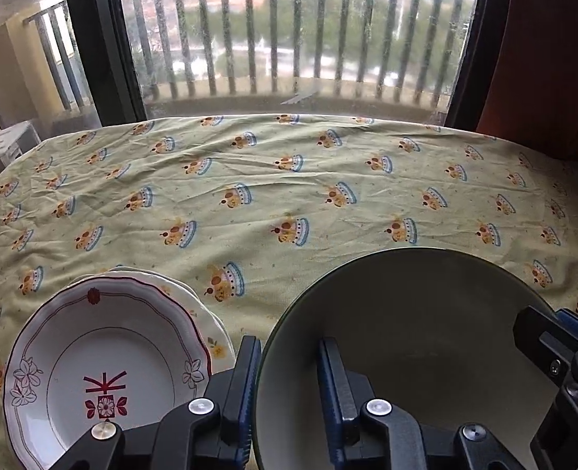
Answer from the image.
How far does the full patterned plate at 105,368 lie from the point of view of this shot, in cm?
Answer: about 20.2 centimetres
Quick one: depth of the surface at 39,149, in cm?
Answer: about 44.6 centimetres
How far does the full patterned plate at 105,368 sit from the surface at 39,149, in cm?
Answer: about 48.0 centimetres
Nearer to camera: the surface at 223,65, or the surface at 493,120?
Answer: the surface at 493,120
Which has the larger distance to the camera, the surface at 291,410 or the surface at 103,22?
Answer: the surface at 103,22
